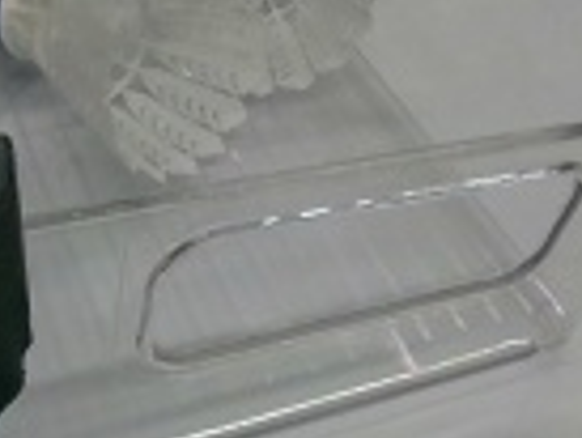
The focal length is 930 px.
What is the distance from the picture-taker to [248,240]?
23.5 centimetres

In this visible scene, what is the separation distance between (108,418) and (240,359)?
0.03 m

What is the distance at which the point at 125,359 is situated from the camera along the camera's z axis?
0.20 m

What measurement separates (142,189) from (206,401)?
6.6 cm

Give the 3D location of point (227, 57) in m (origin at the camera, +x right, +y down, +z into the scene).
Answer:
(-0.018, -0.045, 0.259)

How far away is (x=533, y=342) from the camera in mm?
229

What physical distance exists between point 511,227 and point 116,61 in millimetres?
119

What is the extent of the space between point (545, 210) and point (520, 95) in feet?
0.18

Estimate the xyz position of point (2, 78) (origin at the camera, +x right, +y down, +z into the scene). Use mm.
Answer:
(-82, -40, 261)

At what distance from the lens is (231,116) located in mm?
258

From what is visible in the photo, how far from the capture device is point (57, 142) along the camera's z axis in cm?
24.5

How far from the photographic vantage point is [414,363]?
21.8cm

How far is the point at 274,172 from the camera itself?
25.6 cm

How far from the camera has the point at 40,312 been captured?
0.20 m

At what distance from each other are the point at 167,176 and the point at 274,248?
0.112 ft

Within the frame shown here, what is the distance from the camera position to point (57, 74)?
22.8 cm

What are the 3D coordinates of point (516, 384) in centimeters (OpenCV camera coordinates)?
(5.3, 3.9, 22.0)
